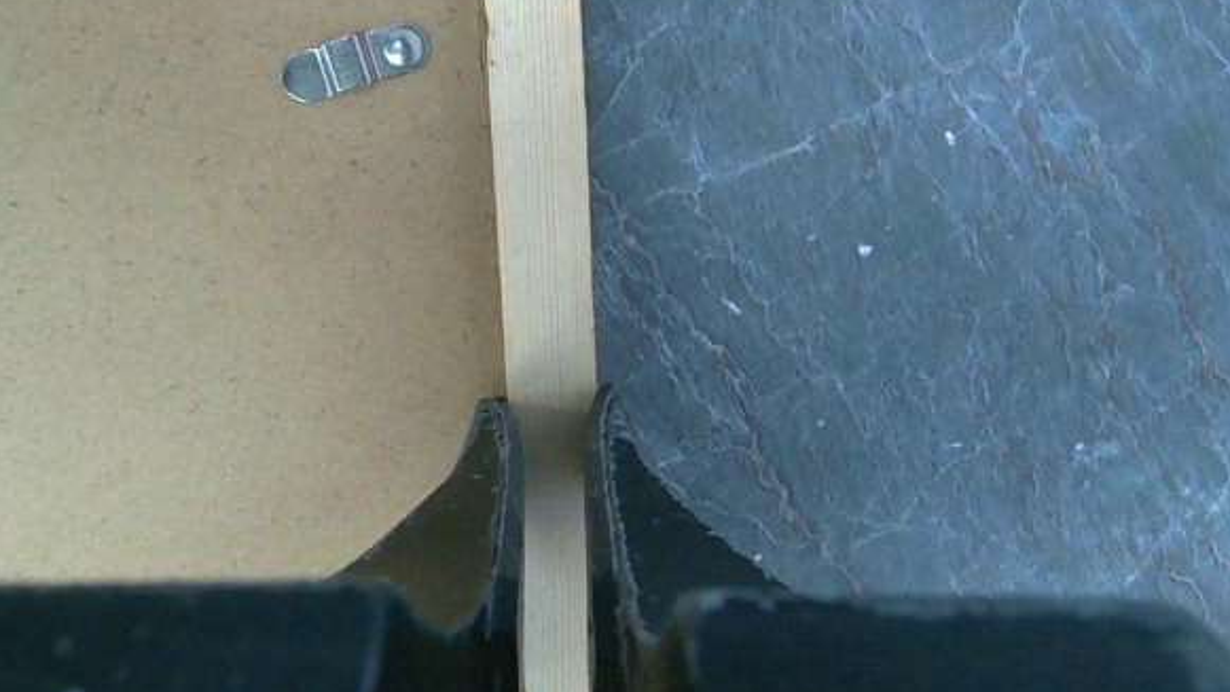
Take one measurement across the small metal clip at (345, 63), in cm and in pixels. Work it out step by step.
True size ≈ 2.4 cm
Edges: (282, 83), (428, 38)
Size in pixels = √((428 - 282)² + (83 - 38)²) = 153 px
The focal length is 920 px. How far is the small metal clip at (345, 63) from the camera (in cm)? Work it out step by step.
Distance from the camera = focal length · true size / size in pixels = 920 · 2.4 / 153 = 14.4 cm
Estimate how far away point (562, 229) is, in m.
0.143
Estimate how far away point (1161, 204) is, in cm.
17.8
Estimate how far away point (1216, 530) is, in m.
0.193
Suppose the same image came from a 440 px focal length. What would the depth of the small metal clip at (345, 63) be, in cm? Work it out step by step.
Distance from the camera = focal length · true size / size in pixels = 440 · 2.4 / 153 = 6.9 cm
